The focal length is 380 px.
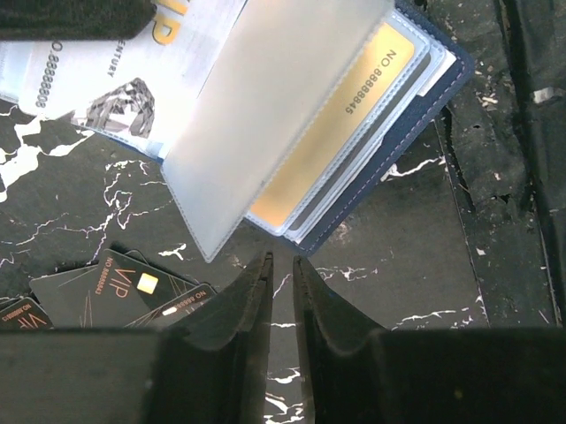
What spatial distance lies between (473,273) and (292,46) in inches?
5.28

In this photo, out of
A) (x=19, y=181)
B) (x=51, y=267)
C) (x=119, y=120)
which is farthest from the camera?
(x=51, y=267)

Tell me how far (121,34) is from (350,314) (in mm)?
100

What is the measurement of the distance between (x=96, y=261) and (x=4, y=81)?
11.1cm

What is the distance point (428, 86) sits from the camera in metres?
0.122

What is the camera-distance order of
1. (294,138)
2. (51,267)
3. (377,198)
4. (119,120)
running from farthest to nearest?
(51,267) > (377,198) > (119,120) > (294,138)

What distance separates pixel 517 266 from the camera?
0.588ft

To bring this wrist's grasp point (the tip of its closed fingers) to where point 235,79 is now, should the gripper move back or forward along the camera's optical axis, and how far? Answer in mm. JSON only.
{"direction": "back", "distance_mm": 31}

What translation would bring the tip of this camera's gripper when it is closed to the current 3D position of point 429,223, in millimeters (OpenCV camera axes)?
(65, -14, 16)

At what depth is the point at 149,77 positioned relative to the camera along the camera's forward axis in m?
0.126

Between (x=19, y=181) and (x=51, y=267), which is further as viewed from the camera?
(x=51, y=267)

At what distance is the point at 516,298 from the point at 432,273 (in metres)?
0.053

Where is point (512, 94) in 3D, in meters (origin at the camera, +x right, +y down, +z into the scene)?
(0.089, -0.045, 0.146)

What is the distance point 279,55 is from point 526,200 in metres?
0.127

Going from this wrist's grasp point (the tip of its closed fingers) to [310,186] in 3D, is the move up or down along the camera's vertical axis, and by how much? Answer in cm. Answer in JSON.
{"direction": "up", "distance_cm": 2.8}

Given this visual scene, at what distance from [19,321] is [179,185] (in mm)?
162

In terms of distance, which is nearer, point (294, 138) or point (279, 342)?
point (294, 138)

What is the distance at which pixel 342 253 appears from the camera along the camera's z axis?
178 mm

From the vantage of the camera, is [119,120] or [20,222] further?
[20,222]

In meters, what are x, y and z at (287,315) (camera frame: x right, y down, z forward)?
(0.003, 0.055, 0.201)

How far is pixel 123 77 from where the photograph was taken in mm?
124

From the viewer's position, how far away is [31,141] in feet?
0.568

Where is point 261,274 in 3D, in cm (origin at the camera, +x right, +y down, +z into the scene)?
(-0.7, 1.9, 11.7)

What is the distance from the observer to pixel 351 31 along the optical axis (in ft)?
0.322

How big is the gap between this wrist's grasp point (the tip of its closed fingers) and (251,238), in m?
0.035

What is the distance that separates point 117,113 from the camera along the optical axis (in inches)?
5.12

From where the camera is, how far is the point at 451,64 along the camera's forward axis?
12.2 cm
